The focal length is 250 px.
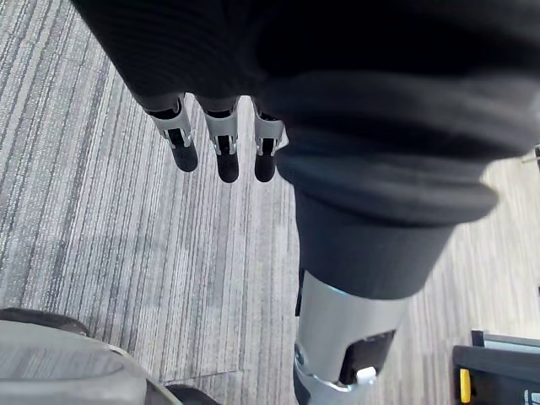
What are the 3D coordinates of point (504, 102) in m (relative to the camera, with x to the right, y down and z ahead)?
(0.046, -0.022, 0.051)

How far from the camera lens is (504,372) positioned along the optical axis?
2.718 feet

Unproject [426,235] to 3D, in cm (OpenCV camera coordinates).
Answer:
(3.7, 0.6, 6.3)

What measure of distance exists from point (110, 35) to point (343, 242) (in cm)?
7.8

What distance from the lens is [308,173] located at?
6.3cm

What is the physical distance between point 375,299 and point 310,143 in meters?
0.044

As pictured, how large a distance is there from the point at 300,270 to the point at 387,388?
75.9 cm

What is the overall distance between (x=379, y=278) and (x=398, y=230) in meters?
0.015

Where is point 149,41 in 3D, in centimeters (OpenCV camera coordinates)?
(-3.1, -4.2, 6.3)

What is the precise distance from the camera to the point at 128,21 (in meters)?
0.059

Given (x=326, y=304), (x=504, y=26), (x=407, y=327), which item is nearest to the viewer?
(x=504, y=26)

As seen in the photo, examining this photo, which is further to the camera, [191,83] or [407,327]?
[407,327]

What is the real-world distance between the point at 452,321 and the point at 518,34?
106.0 centimetres

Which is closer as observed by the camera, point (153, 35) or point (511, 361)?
point (153, 35)

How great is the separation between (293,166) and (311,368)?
0.206ft

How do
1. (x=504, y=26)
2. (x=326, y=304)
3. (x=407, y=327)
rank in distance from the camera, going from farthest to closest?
1. (x=407, y=327)
2. (x=326, y=304)
3. (x=504, y=26)

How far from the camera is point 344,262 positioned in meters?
0.065

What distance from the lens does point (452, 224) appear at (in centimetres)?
6.2

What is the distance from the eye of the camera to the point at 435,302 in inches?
31.91

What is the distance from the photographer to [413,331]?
731 millimetres

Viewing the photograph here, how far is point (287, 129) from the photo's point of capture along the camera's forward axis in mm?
68

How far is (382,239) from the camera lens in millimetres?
60

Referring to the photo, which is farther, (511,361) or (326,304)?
(511,361)
